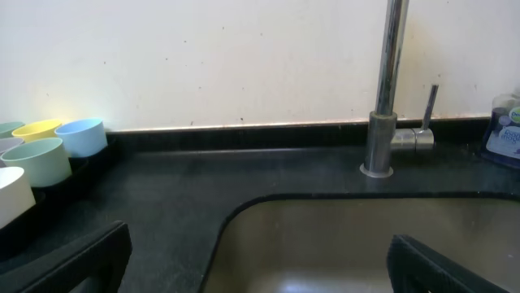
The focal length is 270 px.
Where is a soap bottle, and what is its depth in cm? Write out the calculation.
Location: (500, 142)
Edge pixels: (500, 95), (500, 163)
Size in the image = 163 - 95 = 68 px
Real size ~ 10.7 cm
Depth = focal length * real size / size in the image = 270 * 10.7 / 68 = 42.5 cm
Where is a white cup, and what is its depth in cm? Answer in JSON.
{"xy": [17, 198], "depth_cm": 32.9}
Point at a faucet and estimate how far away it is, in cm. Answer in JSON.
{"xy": [387, 139], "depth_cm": 38.6}
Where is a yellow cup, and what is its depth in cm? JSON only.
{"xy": [38, 130], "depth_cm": 52.4}
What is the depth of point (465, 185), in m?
0.380
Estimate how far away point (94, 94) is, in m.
0.522
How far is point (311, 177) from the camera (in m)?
0.429
